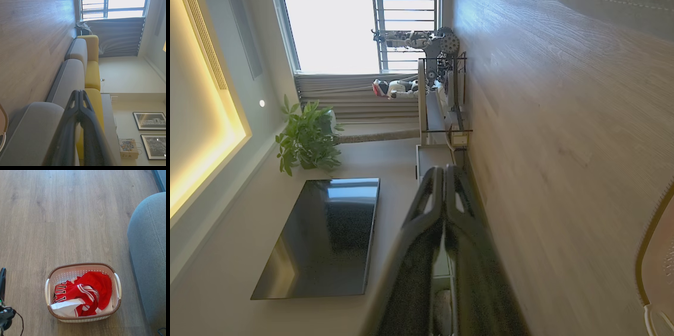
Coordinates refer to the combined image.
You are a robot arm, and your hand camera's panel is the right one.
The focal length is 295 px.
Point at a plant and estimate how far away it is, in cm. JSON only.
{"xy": [306, 140], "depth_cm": 336.1}
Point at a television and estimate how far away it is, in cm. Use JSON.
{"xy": [324, 238], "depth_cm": 239.9}
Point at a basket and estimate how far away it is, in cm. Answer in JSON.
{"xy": [668, 228], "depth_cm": 40.8}
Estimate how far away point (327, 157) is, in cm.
331.2
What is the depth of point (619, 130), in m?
0.698
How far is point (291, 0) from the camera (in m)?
3.773
